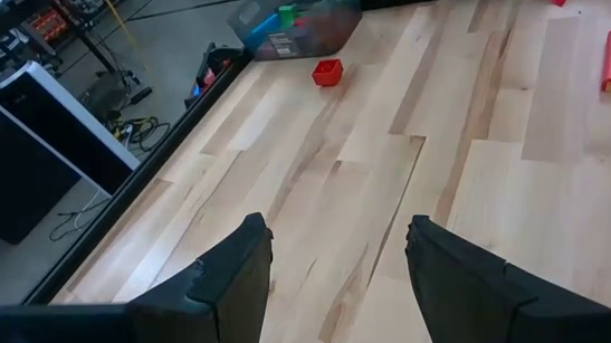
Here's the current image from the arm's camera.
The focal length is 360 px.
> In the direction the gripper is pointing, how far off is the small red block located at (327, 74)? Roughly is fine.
40cm.
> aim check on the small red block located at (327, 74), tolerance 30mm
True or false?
True.
